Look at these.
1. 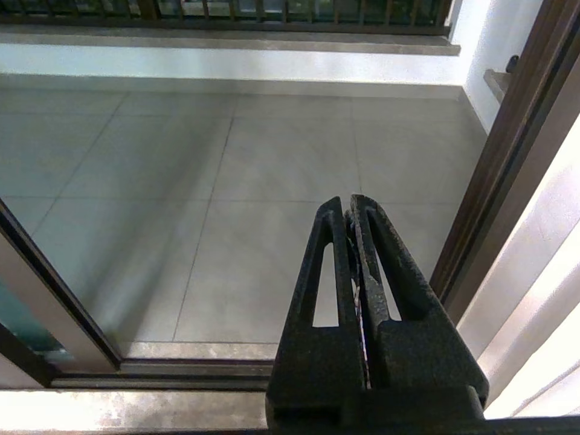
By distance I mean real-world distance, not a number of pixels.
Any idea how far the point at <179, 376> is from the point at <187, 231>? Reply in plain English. ~0.5 m
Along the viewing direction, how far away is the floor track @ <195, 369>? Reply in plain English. Close to 1.1 m.
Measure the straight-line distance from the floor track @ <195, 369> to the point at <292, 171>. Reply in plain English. roughly 0.9 m
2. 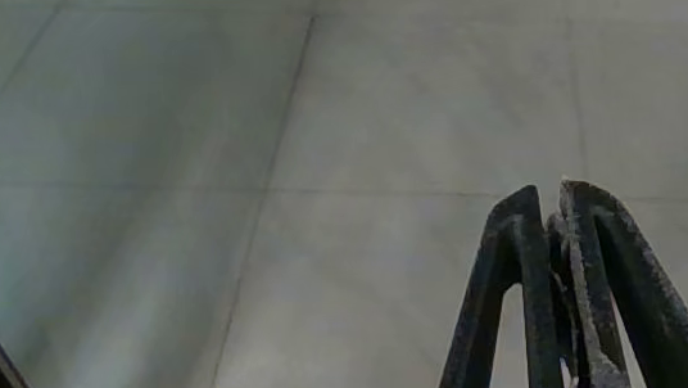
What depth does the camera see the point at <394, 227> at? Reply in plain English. Depth: 1.5 m.
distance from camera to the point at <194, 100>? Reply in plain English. I'd say 1.8 m.
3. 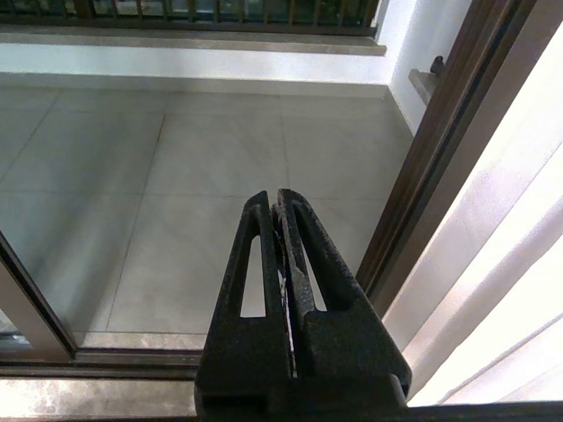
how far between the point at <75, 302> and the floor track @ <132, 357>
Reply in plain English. Approximately 0.3 m.
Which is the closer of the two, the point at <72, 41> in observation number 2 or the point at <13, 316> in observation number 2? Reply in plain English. The nearer one is the point at <13, 316> in observation number 2.
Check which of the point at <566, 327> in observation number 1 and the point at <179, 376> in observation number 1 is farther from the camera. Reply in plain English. The point at <179, 376> in observation number 1 lies farther out.
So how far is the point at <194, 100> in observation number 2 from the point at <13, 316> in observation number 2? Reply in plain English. Straight line: 0.5 m.
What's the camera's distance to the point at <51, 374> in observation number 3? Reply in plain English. The camera is 1.0 m from the point at <51, 374> in observation number 3.
